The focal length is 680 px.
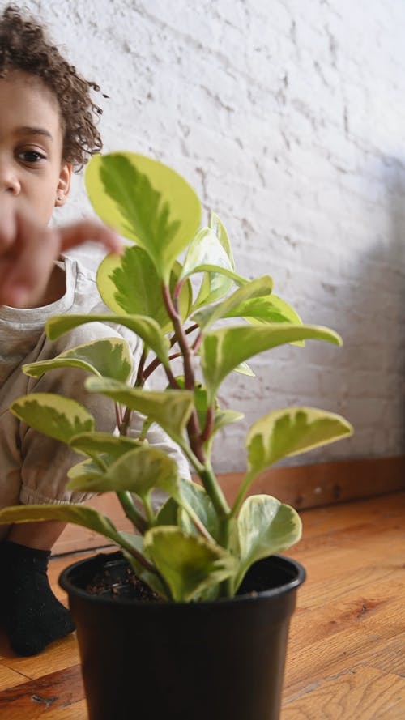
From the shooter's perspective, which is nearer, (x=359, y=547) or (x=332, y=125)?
(x=359, y=547)

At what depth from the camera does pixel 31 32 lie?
1.05 meters

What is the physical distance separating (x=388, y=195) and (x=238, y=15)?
0.85 meters

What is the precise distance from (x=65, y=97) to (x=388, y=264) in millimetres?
1455

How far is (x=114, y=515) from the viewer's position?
134 cm

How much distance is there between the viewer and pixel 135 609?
470mm

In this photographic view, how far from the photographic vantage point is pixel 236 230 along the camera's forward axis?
1.66 meters

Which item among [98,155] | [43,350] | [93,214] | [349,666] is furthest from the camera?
[93,214]

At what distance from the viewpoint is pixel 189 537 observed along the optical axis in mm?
456

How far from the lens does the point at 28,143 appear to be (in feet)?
3.10

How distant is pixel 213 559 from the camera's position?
1.52 ft

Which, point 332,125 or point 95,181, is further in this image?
point 332,125

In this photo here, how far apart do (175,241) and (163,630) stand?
28 cm

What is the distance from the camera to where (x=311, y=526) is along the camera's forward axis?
1597 millimetres

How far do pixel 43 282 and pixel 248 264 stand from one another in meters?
1.16

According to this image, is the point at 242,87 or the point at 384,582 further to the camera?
the point at 242,87

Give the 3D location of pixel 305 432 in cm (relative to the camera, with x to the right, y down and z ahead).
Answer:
(7, 5, 48)

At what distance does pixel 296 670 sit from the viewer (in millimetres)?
766

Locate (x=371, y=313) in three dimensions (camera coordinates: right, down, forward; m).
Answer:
(0.54, -0.15, 2.15)

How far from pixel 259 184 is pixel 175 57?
15.2 inches

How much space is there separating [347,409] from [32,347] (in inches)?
50.1

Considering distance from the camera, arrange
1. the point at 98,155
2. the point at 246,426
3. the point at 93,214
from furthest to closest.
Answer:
the point at 246,426, the point at 93,214, the point at 98,155

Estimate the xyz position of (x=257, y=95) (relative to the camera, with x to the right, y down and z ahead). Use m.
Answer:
(0.14, -0.68, 1.74)
